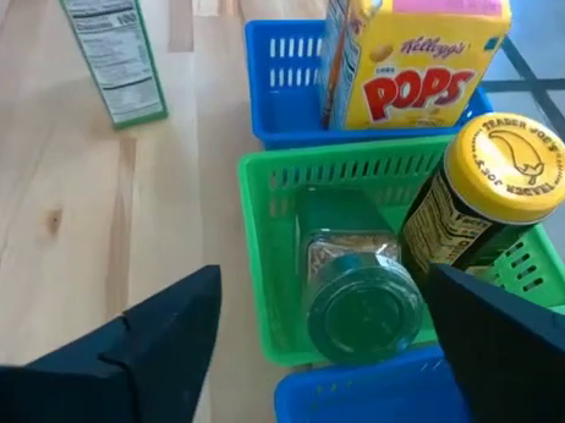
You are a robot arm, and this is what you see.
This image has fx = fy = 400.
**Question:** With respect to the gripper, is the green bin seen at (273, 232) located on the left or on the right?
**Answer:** That's left.

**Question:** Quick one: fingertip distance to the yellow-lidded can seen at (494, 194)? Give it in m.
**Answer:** I estimate 0.08 metres.

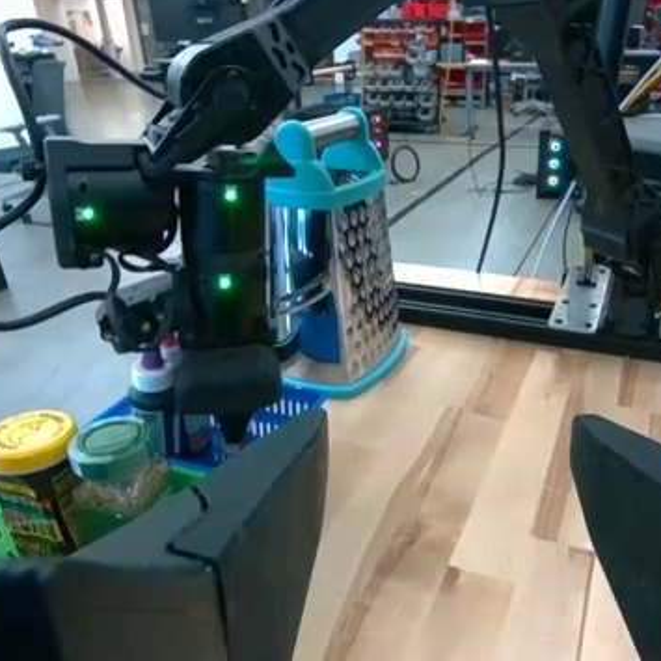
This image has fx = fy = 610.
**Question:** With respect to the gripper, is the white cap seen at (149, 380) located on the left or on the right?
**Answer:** That's left.

